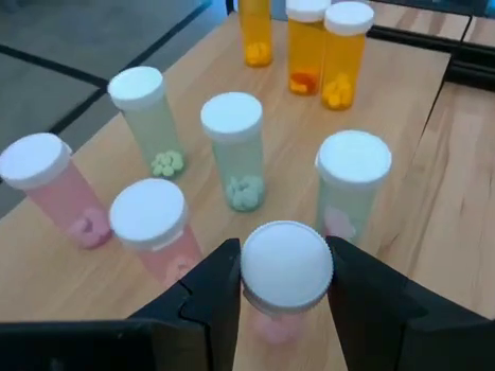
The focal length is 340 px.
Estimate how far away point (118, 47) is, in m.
2.082
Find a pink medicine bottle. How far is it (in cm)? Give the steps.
Position in the image: (147, 211)
Edges: (134, 250), (186, 203)
Span in the image = sqrt((186 - 134)**2 + (250 - 203)**2) = 70 px
Actual span ~ 2.3 cm
Distance = focal length * actual span / span in the image = 340 * 2.3 / 70 = 11.2 cm
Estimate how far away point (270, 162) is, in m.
0.208
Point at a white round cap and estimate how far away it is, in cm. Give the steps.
Position in the image: (232, 110)
Edges: (200, 117), (262, 117)
Span in the image = 262 - 200 = 62 px
Actual span ~ 2.6 cm
Distance = focal length * actual span / span in the image = 340 * 2.6 / 62 = 14.3 cm
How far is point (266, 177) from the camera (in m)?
0.201
